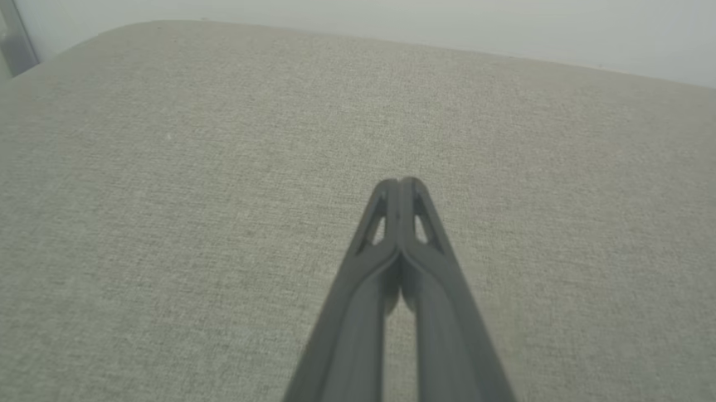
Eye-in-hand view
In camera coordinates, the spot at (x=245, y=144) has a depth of 11.2 inches.
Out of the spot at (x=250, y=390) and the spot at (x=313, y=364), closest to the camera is the spot at (x=313, y=364).
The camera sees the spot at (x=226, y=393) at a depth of 7.0 inches.
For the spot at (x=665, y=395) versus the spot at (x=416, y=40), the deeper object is the spot at (x=416, y=40).
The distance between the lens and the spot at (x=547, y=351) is 7.3 inches.
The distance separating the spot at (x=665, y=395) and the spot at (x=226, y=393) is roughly 7.5 inches.
